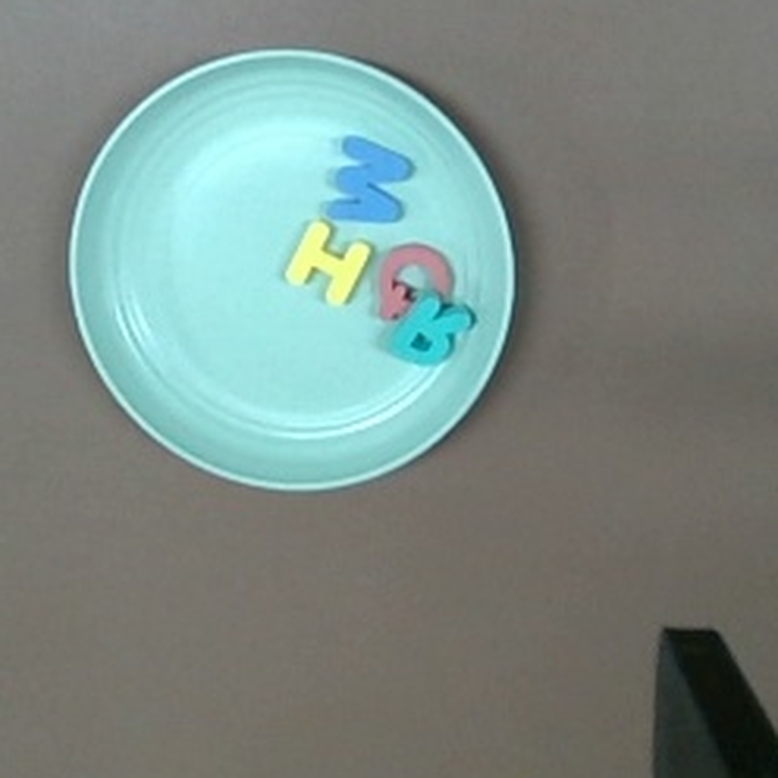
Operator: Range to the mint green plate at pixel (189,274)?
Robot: The mint green plate at pixel (189,274) lies at roughly 22.3 inches from the camera.
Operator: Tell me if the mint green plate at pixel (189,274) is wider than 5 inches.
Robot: Yes.
